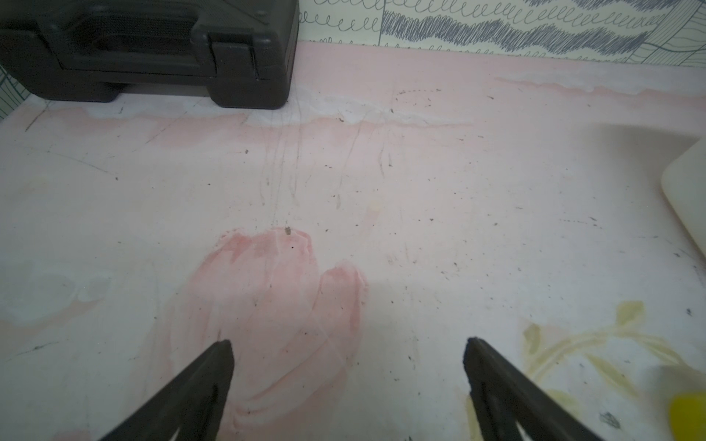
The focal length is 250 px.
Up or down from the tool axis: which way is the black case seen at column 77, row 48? Up.
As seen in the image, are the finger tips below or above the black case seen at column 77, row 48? Below.
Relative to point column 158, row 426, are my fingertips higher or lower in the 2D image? Higher.
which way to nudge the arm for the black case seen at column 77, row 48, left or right Left.
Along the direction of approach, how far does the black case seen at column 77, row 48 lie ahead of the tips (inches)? 6.8 in.
